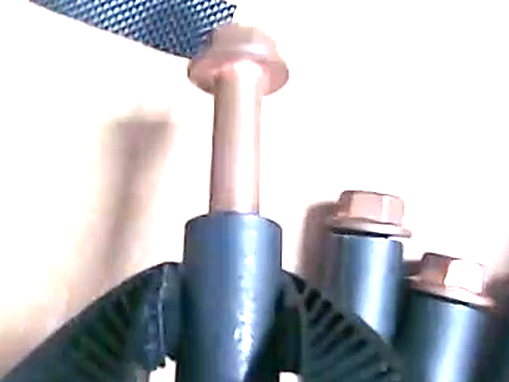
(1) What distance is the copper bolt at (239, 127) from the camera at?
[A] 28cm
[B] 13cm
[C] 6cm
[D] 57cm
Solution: [B]
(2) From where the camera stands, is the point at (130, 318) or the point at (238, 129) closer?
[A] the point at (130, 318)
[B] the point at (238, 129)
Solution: [A]
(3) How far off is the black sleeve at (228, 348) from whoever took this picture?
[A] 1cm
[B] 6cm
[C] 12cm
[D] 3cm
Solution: [C]
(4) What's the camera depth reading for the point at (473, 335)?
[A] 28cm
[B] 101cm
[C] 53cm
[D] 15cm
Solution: [D]
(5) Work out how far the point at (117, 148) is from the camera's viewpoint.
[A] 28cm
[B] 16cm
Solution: [B]
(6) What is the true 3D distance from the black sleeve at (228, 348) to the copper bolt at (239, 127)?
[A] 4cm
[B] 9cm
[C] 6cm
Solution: [A]
